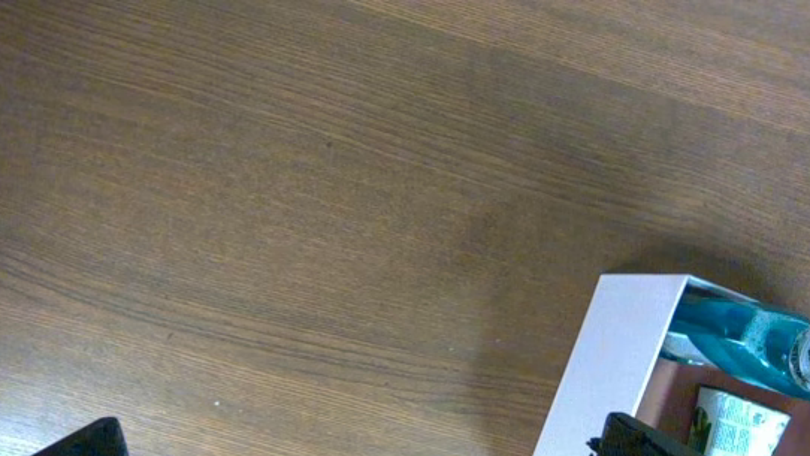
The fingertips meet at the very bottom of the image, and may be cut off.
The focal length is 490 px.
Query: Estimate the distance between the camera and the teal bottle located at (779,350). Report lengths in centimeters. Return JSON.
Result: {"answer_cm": 22.3}
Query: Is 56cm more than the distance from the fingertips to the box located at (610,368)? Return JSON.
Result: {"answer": true}
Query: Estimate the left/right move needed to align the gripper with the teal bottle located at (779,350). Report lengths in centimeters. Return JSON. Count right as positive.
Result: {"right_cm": 19.2}
